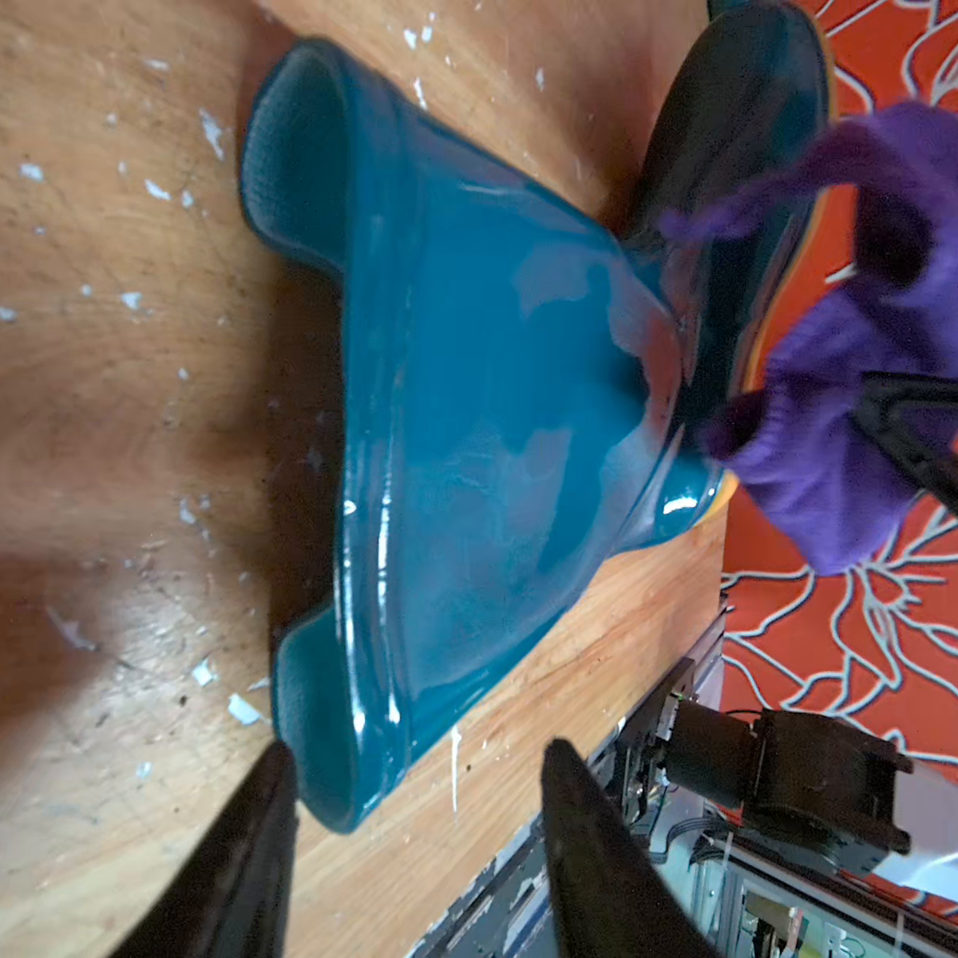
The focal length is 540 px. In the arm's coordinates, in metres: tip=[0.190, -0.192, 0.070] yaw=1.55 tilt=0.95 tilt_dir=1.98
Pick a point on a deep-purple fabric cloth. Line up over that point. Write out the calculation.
Deep-purple fabric cloth: at (951, 301)
Where the gripper would land: (237, 671)
Error right in the image ≈ 0.150 m
Error up in the image ≈ 0.086 m
Image right, in the arm's axes = (cos(yaw), sin(yaw)) = (cos(1.55), sin(1.55)) = (0.021, 1.000)
Image up, in the arm's axes = (-sin(yaw), cos(yaw)) = (-1.000, 0.021)
Move = error right × image right + error up × image up = 0.150 × (0.021, 1.000) + 0.086 × (-1.000, 0.021) = (-0.083, 0.152) m
New position = tip + move = (0.190, -0.192) + (-0.083, 0.152) = (0.107, -0.040) m
Distance to move = √((-0.083)² + 0.152²) = 0.173 m
Lined up before moving (within 0.02 m)? 0.173 ≥ 0.02, so no
